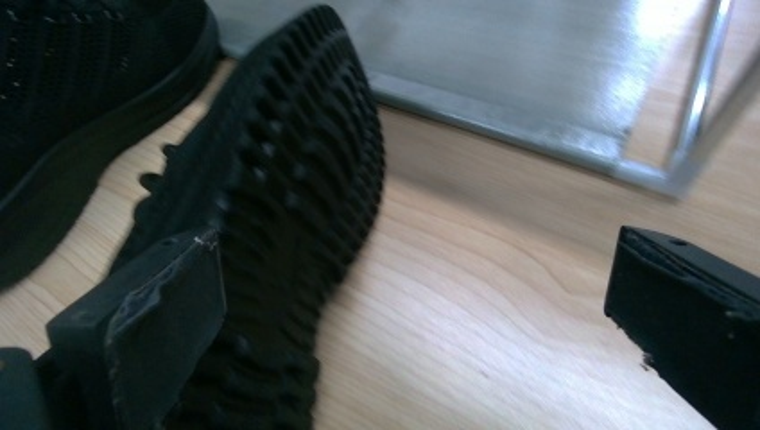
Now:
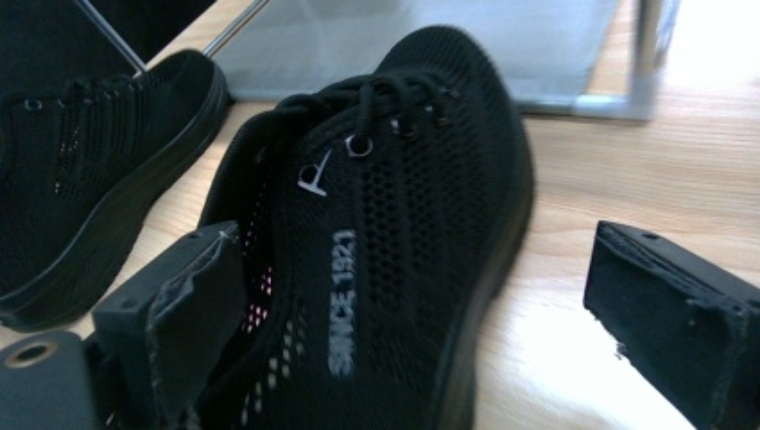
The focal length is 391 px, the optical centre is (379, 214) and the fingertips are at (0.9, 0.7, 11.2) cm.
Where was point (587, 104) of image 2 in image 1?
[626, 169]
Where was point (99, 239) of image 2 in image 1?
[45, 196]
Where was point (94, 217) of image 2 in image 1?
[41, 168]
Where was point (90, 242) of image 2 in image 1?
[34, 199]
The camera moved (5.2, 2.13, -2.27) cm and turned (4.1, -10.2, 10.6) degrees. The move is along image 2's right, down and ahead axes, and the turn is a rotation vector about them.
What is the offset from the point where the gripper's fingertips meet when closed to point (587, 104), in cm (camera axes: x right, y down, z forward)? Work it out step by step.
Same point in image 1: (626, 169)
Lens distortion: small
Corrected for the turn = (626, 169) rotated by (-4.1, 10.2, -10.6) degrees = (721, 135)
Disparity in x = 721 - 587 = 134 px
Pixels from centre = 721 - 379 = 342 px
Depth = (focal length * move right - pixels from centre * move ahead) / disparity = (391 * 5.2 - 342 * (-2.27)) / 134 = (2033.2 - (-776.34)) / 134 = 2809.54 / 134 = 21.0 cm
Right of the camera ~ 11.3 cm
Down from the camera ~ -6.0 cm
Offset = (right, down, depth) - fingertips = (11.3, -6.0, 21.0) - (0.9, 0.7, 11.2) = (10.4, -6.7, 9.8) cm
Between the fingers? no
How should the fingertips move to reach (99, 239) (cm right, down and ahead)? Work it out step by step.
Same point in image 1: (45, 196)
Lens distortion: small
Corrected for the turn = (45, 196) rotated by (-4.1, 10.2, -10.6) degrees = (154, 273)
Disparity in x = 154 - 99 = 55 px
Pixels from centre = 154 - 379 = -225 px
Depth = (focal length * move right - pixels from centre * move ahead) / disparity = (391 * 5.2 - (-225) * (-2.27)) / 55 = (2033.2 - 510.75) / 55 = 1522.45 / 55 = 27.7 cm
Right of the camera ~ -20.1 cm
Down from the camera ~ 1.8 cm
Offset = (right, down, depth) - fingertips = (-20.1, 1.8, 27.7) - (0.9, 0.7, 11.2) = (-21.0, 1.1, 16.5) cm
Between the fingers? no
